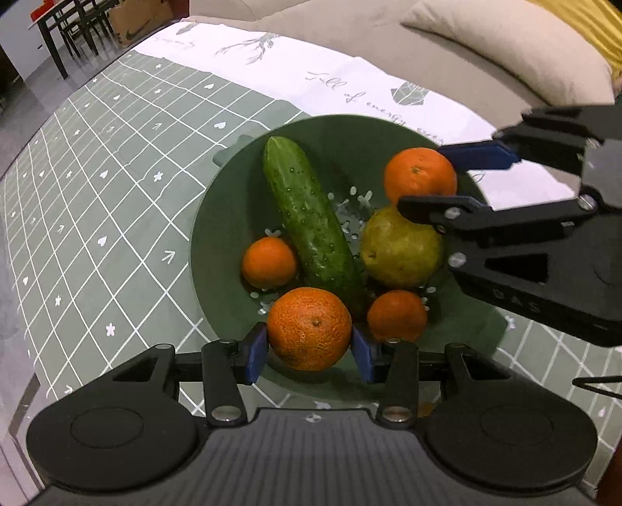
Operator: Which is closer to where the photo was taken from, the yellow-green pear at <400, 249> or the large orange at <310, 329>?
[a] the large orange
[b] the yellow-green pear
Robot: [a] the large orange
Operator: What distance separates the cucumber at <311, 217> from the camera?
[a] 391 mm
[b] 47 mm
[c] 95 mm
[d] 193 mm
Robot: [d] 193 mm
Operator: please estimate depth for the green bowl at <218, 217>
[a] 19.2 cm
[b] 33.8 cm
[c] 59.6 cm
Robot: [a] 19.2 cm
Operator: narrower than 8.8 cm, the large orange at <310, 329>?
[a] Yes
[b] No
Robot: [a] Yes
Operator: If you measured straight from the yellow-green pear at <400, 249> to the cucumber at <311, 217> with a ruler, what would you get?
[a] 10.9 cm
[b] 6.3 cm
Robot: [b] 6.3 cm
